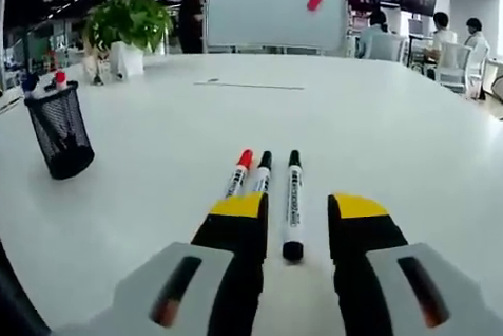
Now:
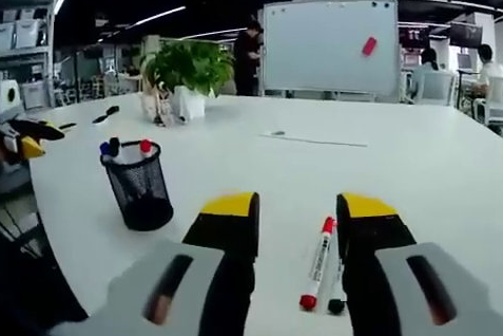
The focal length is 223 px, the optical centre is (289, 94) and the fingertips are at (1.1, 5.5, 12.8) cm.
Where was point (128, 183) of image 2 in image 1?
[48, 124]
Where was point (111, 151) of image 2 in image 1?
[29, 86]
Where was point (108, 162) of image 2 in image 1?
[27, 99]
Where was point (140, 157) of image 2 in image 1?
[55, 90]
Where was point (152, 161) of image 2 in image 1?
[68, 94]
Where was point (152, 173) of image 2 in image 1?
[70, 112]
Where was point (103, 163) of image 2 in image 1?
[26, 103]
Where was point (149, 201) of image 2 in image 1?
[73, 150]
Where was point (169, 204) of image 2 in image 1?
[90, 150]
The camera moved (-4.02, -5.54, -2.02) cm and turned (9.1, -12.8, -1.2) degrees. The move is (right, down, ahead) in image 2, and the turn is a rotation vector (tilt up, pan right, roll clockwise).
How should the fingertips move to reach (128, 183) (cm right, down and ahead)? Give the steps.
Same point in image 1: (48, 124)
Lens distortion: too large to triangulate
Depth by eye ≈ 19.3 cm
Right of the camera ≈ -18.7 cm
Down from the camera ≈ 10.3 cm
From the fingertips = (right, down, depth) − fingertips = (-18.7, 10.3, 19.3) − (1.1, 5.5, 12.8) = (-19.8, 4.8, 6.5) cm
Between the fingers? no
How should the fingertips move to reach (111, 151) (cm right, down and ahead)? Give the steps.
Same point in image 1: (29, 86)
Lens distortion: too large to triangulate
Depth by eye ≈ 18.3 cm
Right of the camera ≈ -19.9 cm
Down from the camera ≈ 6.4 cm
From the fingertips = (right, down, depth) − fingertips = (-19.9, 6.4, 18.3) − (1.1, 5.5, 12.8) = (-21.0, 0.9, 5.5) cm
Between the fingers? no
